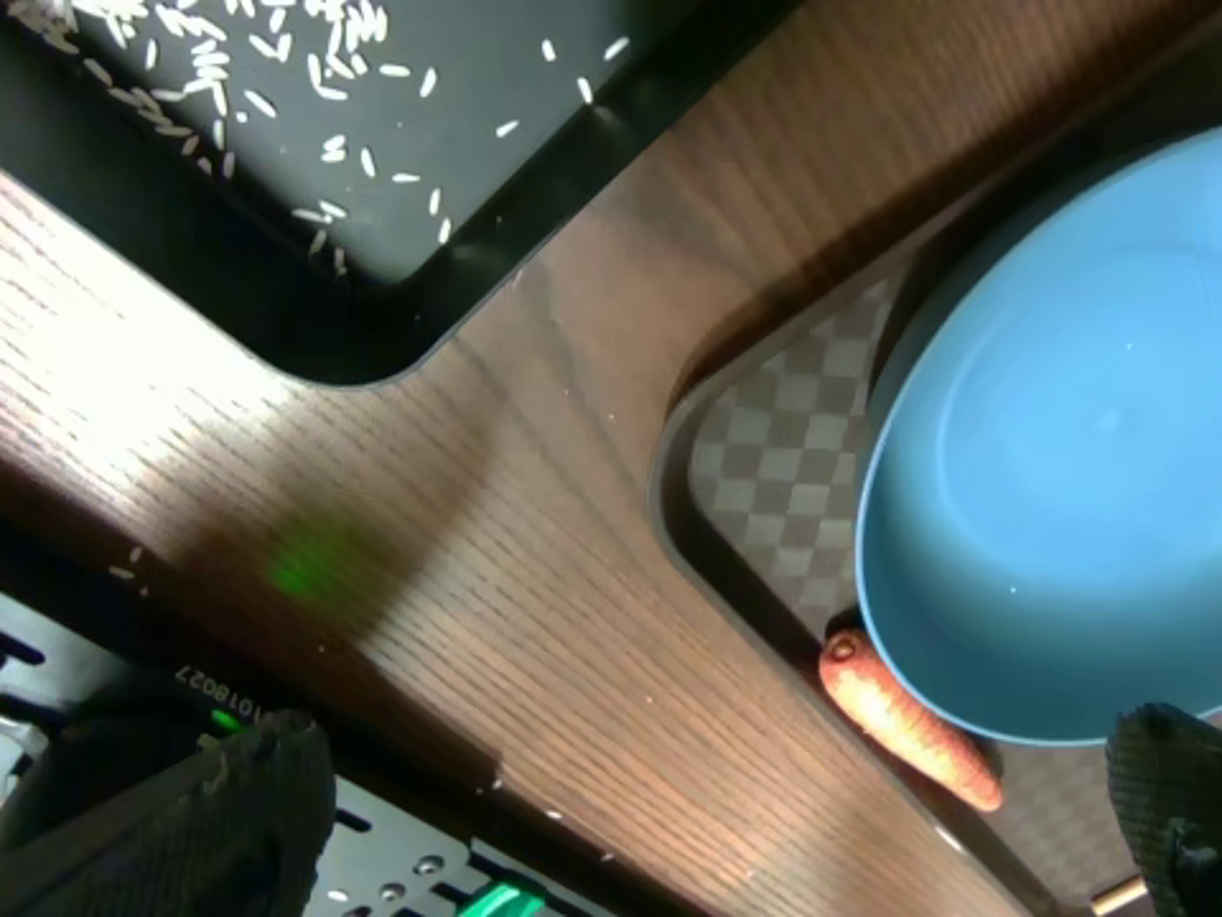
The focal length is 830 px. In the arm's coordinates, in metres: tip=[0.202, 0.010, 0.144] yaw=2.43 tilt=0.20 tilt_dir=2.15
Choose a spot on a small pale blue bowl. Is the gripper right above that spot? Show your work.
Small pale blue bowl: pixel (1202, 419)
Where the gripper would land: (604, 313)
Gap right in the image ≈ 0.195 m
Gap up in the image ≈ -0.043 m
Image right, in the arm's axes = (cos(yaw), sin(yaw)) = (cos(2.43), sin(2.43)) = (-0.757, 0.653)
Image up, in the arm's axes = (-sin(yaw), cos(yaw)) = (-0.653, -0.757)
Move = gap right · image right + gap up · image up = 0.195 · (-0.757, 0.653) + (-0.043) · (-0.653, -0.757) = (-0.120, 0.160) m
New position = tip + move = (0.202, 0.010) + (-0.120, 0.160) = (0.082, 0.170) m
Length of the move = √((-0.120)² + 0.160²) = 0.200 m
Lined up (within 0.02 m)? 0.200 ≥ 0.02, so no
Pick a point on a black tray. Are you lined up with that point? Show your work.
Black tray: pixel (342, 329)
Where the gripper would land: (604, 313)
Gap right in the image ≈ -0.064 m
Gap up in the image ≈ 0.005 m
Image right, in the arm's axes = (cos(yaw), sin(yaw)) = (cos(2.43), sin(2.43)) = (-0.757, 0.653)
Image up, in the arm's axes = (-sin(yaw), cos(yaw)) = (-0.653, -0.757)
Move = gap right · image right + gap up · image up = -0.064 · (-0.757, 0.653) + 0.005 · (-0.653, -0.757) = (0.045, -0.046) m
New position = tip + move = (0.202, 0.010) + (0.045, -0.046) = (0.247, -0.036) m
Length of the move = √(0.045² + (-0.046)²) = 0.064 m
Lined up (within 0.02 m)? 0.064 ≥ 0.02, so no
